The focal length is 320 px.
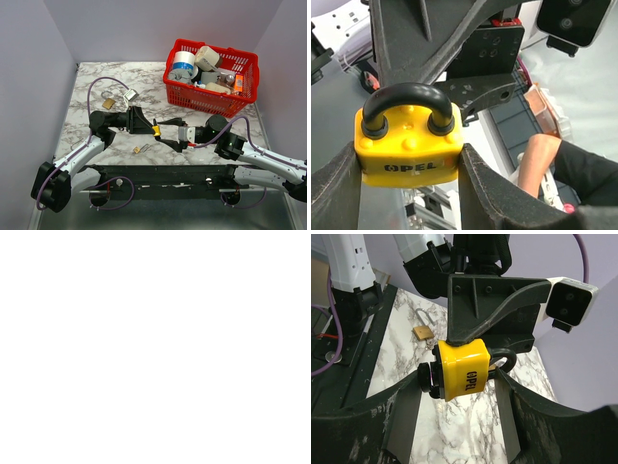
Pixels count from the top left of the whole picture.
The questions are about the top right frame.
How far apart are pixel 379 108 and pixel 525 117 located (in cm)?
294.6

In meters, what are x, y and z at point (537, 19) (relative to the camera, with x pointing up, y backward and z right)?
(0.069, -0.236, 0.052)

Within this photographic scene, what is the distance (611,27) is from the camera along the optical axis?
3253 mm

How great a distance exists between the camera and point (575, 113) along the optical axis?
3.092 m

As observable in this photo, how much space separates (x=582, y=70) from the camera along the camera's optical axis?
10.502 ft

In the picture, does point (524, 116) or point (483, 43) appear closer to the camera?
point (483, 43)

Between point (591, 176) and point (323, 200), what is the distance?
1136 millimetres

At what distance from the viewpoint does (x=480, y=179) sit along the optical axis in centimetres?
9.9

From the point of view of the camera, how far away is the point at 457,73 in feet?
0.747

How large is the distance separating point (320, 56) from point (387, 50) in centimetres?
37.1

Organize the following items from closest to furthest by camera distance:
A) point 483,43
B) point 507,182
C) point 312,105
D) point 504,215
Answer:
point 504,215 → point 507,182 → point 483,43 → point 312,105

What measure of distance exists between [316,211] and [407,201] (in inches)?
31.49

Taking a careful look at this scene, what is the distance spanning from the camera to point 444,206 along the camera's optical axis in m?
1.057

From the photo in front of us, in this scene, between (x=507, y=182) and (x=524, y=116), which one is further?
(x=524, y=116)

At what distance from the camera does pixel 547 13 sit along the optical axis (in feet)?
0.757

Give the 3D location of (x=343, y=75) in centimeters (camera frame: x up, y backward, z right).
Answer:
(10.2, -81.2, -31.7)

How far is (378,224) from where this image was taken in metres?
0.661
